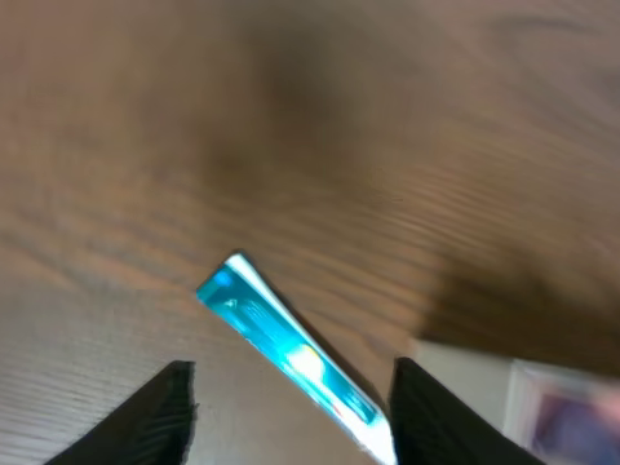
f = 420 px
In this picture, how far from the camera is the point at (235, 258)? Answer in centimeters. 23.4 cm.
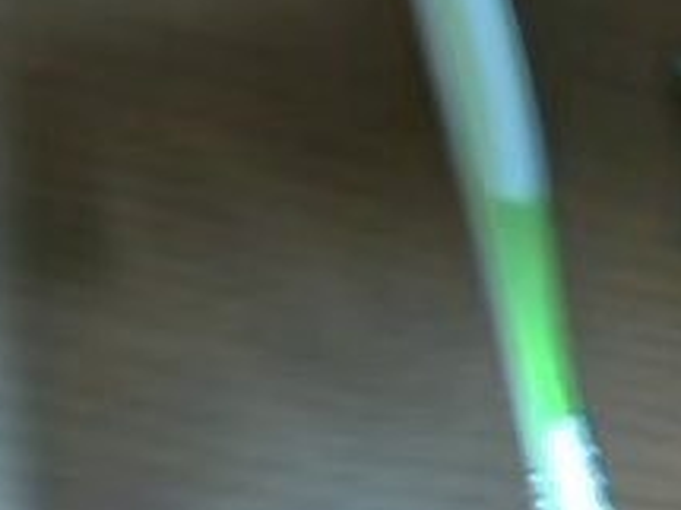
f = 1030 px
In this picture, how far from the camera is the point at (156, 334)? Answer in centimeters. 14.5 cm.
